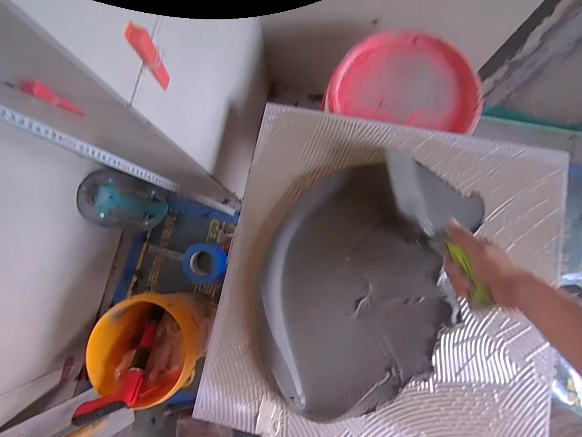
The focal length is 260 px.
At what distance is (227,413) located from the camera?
0.470 meters

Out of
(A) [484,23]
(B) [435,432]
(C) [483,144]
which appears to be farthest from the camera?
(A) [484,23]

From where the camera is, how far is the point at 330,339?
0.474 meters

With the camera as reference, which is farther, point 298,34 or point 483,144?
point 298,34

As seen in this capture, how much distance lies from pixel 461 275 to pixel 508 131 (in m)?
0.759

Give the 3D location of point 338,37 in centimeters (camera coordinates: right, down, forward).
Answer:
(15.4, -58.0, 84.2)

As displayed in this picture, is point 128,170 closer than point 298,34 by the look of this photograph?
Yes

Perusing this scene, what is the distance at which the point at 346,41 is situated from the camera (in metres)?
0.846

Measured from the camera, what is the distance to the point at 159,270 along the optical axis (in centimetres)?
87.8

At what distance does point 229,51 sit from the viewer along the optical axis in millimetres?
554

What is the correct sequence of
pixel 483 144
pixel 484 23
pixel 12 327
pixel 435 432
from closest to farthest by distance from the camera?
1. pixel 435 432
2. pixel 483 144
3. pixel 484 23
4. pixel 12 327

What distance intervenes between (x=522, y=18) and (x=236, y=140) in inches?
27.74

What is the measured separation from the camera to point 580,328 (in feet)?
0.927

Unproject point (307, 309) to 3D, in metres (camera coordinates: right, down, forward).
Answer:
(0.031, 0.165, 0.478)

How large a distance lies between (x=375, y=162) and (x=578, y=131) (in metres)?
0.831

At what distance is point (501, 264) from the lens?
34.0 cm

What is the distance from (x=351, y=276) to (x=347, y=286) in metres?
0.020

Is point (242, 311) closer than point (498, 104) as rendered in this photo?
Yes

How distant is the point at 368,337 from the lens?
0.472 meters

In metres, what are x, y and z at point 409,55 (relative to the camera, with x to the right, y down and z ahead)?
(0.259, -0.356, 0.575)

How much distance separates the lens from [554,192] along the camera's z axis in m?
0.492

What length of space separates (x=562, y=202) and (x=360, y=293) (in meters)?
0.411

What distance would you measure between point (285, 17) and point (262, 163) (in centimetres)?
56.6
